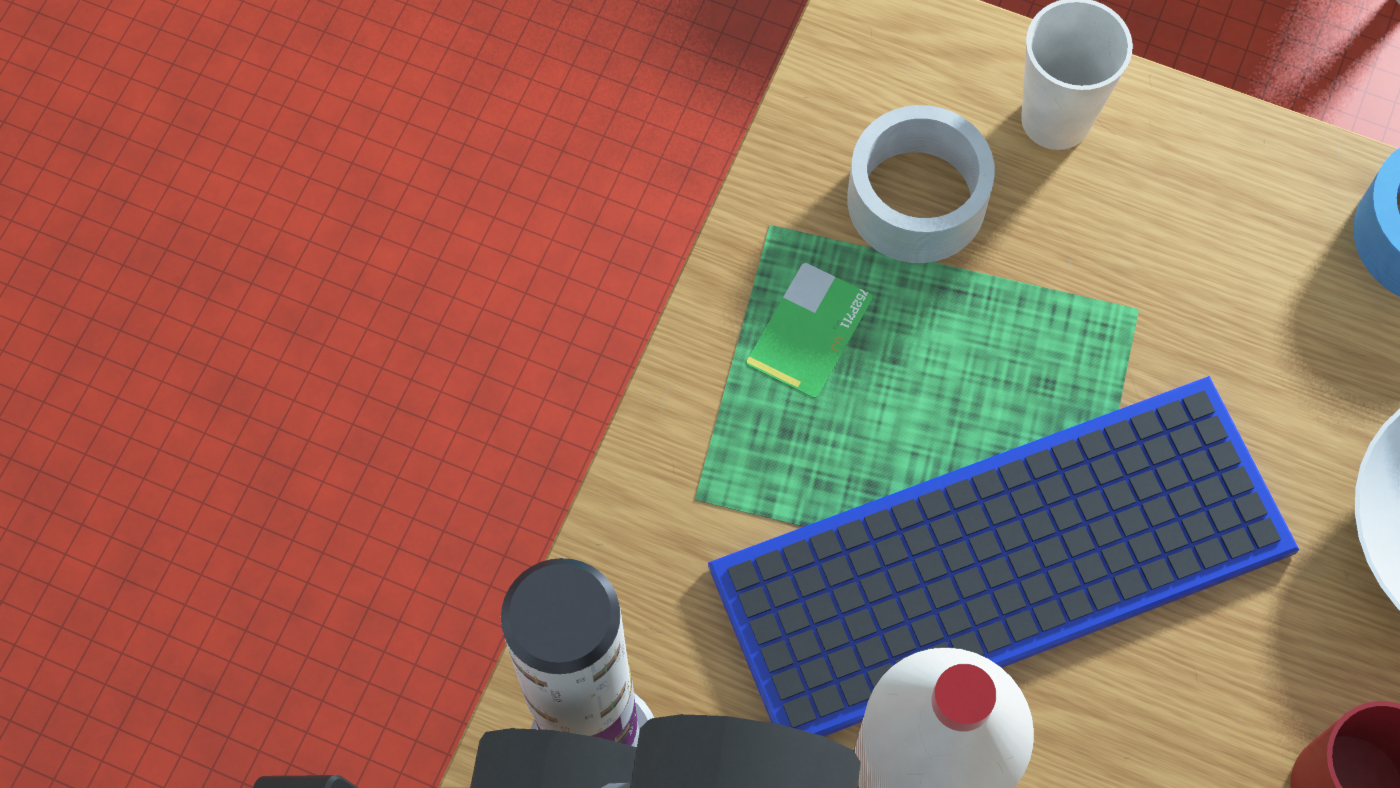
Input: How far does the keyboard at <1003, 555> lie from the point of view of this shot? I need it in metres. No need to be exact.
Output: 1.4 metres.
Input: If I'm looking through this camera, how far away is the spot at pixel <828, 677>? I need it in metres. No need to be exact.
Output: 1.3 metres.
Input: Estimate depth: the can at <567, 645>. I need it in metres. No need to be exact.
Output: 0.9 metres.
Input: Roughly how far is the can at <567, 645> from the keyboard at <1003, 555> in the actual scene? I need it in metres. No need to be exact.
Output: 0.5 metres.
Input: closer one? the bottle at <945, 725> / the card at <809, 330>
Output: The bottle.
Input: How far into the scene is the spot at pixel <1099, 587>, counting from the camera? I need it in metres. No need to be exact.
Output: 1.3 metres.
